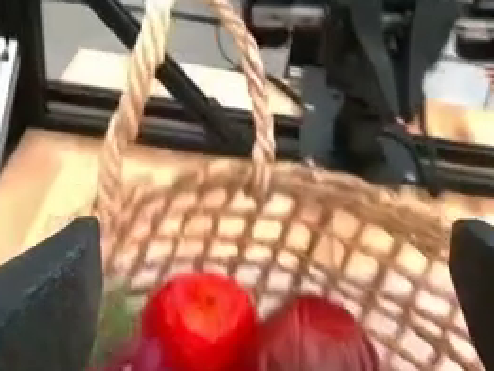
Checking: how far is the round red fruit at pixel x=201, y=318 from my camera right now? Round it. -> 35 cm
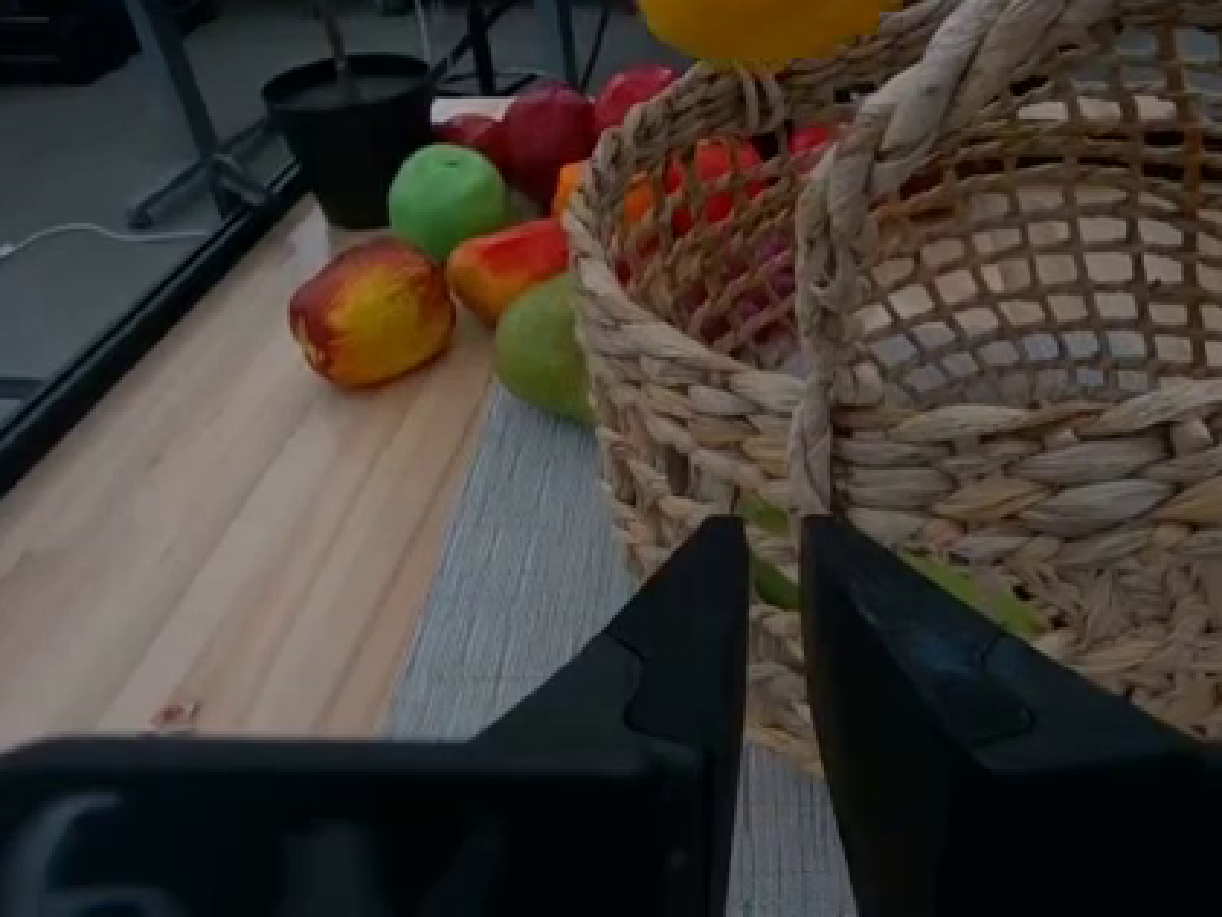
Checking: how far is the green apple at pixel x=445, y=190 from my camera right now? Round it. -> 61 cm
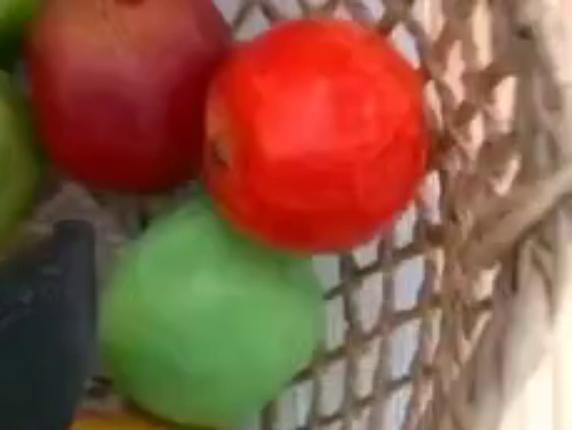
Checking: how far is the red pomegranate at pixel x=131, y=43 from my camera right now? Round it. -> 26 cm
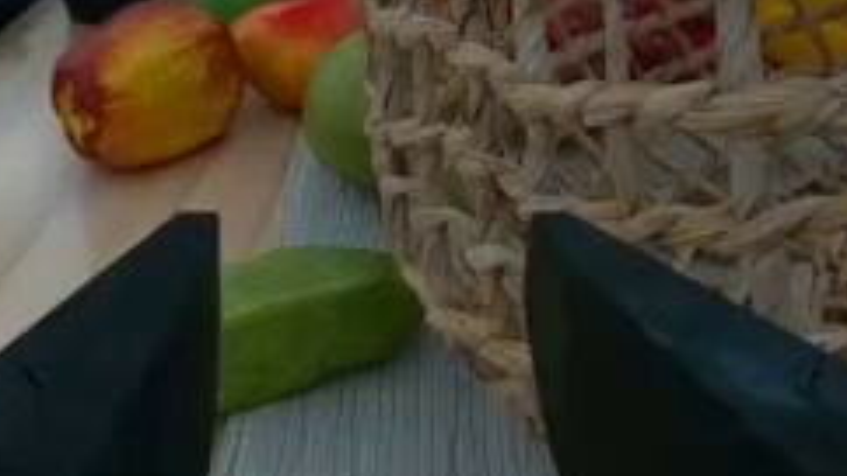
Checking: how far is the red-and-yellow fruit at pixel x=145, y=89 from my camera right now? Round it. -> 52 cm
